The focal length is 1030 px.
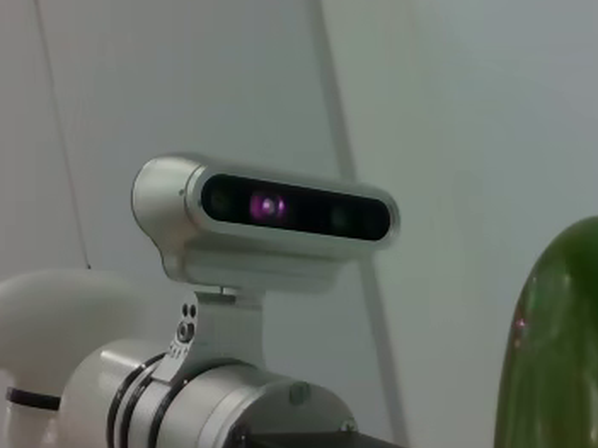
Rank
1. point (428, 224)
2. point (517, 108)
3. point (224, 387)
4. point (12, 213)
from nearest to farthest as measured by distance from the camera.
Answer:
point (224, 387) → point (517, 108) → point (428, 224) → point (12, 213)

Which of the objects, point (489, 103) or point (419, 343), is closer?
point (489, 103)

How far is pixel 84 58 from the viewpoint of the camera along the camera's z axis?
4.687 feet

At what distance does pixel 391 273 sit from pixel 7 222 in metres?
0.507

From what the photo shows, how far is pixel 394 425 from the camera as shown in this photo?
1.405 m

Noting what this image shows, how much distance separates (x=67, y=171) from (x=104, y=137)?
6.7 cm

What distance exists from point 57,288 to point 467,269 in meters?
0.670

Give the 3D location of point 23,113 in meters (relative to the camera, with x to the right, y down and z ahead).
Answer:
(-0.363, -0.147, 1.411)

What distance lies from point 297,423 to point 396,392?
3.513ft

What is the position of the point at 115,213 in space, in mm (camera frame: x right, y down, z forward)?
(-245, -14, 1411)

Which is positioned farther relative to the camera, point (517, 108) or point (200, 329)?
point (517, 108)

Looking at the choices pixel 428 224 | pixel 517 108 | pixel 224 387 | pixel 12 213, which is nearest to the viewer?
pixel 224 387

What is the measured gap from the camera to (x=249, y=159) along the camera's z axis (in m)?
1.439

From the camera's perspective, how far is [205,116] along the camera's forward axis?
1439 millimetres

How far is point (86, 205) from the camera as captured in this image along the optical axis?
4.619 ft

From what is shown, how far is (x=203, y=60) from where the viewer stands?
1.447 meters

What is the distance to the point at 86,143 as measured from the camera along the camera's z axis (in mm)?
1416

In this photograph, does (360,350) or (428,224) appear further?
(360,350)

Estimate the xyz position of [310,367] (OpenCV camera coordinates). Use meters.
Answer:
(0.016, 0.195, 1.405)

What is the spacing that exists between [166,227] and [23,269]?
107.5 centimetres

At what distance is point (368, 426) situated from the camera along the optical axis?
1403 mm

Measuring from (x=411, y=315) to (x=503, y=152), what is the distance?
0.393 meters

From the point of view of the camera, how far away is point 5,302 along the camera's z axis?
0.445m
